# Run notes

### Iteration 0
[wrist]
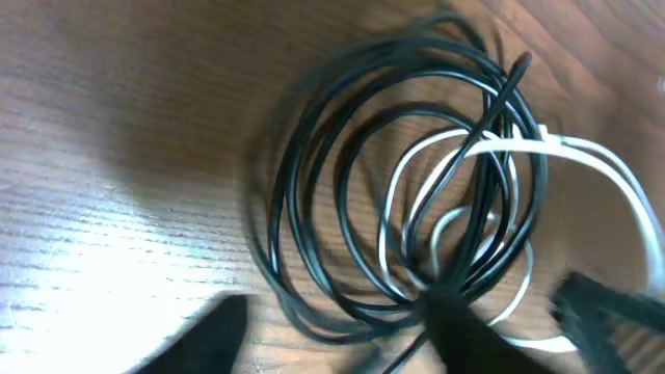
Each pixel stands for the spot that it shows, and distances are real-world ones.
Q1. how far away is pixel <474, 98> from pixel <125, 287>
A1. 18.9 cm.

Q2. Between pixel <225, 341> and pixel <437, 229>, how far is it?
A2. 14.2 cm.

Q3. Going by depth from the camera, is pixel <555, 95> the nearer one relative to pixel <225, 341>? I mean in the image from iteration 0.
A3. Nope.


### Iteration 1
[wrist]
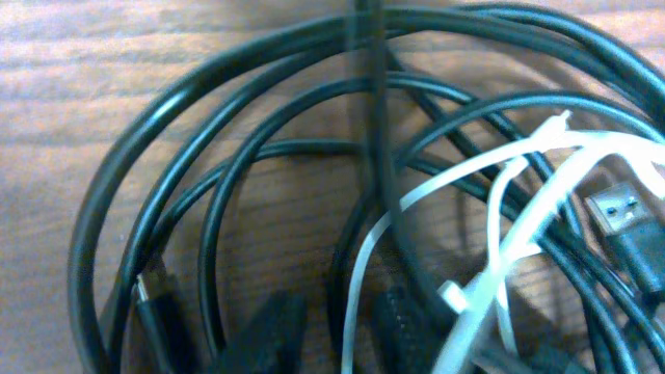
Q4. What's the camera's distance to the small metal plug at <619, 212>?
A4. 10.5 cm.

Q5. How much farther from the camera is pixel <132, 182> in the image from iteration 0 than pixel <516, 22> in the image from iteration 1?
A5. 2.0 cm.


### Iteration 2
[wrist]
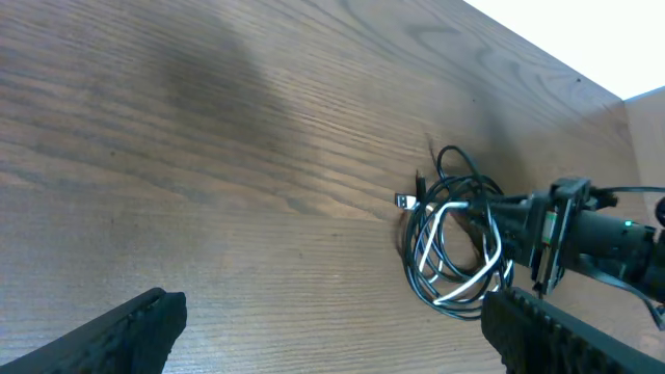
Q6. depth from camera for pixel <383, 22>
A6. 40.2 cm.

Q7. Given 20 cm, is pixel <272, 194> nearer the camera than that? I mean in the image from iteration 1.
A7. Yep.


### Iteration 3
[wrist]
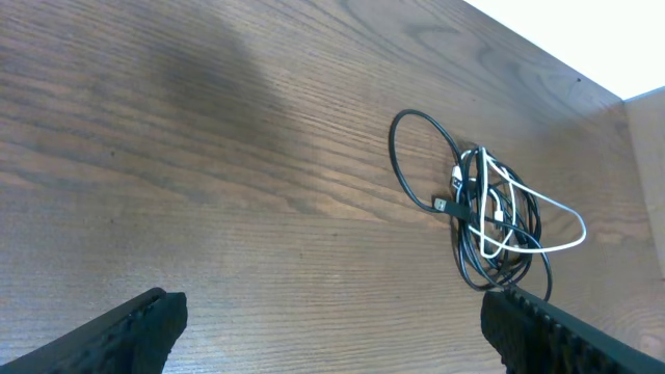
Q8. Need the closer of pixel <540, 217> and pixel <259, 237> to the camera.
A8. Pixel <259, 237>.

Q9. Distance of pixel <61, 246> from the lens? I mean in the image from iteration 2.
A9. 20.4 cm.

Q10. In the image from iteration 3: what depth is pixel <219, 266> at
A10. 24.9 cm.

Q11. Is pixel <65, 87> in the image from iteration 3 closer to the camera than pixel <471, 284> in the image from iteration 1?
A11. Nope.

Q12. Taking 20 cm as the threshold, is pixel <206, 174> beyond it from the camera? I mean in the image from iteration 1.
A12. Nope.

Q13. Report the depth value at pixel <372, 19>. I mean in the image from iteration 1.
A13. 10.0 cm.

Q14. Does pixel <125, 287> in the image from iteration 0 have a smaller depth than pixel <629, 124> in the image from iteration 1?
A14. Nope.

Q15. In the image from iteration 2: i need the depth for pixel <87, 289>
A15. 20.6 cm.

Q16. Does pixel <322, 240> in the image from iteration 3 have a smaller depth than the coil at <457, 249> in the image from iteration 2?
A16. Yep.

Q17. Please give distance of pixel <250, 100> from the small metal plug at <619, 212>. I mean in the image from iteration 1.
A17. 12.0 cm.

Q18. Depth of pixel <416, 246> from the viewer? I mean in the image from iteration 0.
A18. 18.8 cm.

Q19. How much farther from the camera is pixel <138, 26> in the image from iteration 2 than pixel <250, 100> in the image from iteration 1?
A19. 15.3 cm.

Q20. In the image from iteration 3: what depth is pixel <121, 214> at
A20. 22.3 cm.

